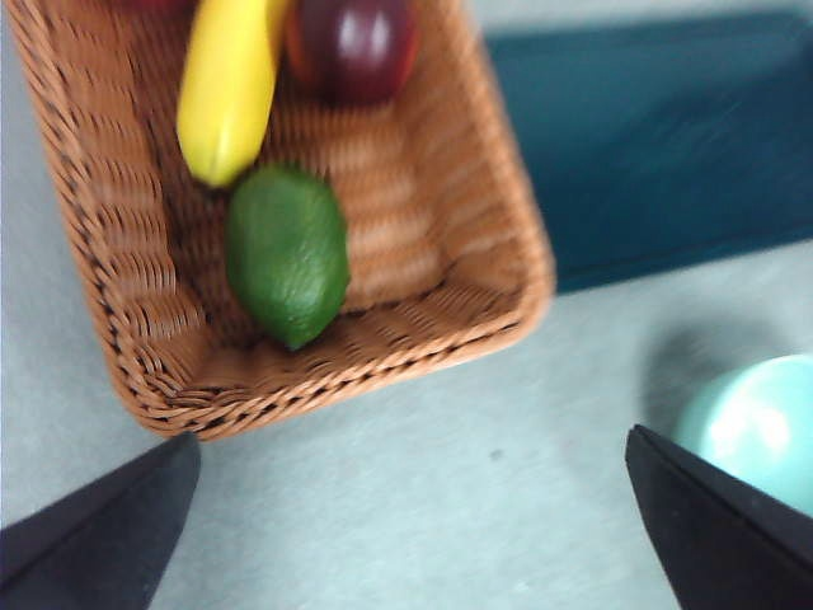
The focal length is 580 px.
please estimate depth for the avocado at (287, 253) 24.9 cm
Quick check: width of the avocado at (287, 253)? 5.4 cm
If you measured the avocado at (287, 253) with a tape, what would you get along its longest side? 8.5 cm
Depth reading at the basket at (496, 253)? 28.1 cm
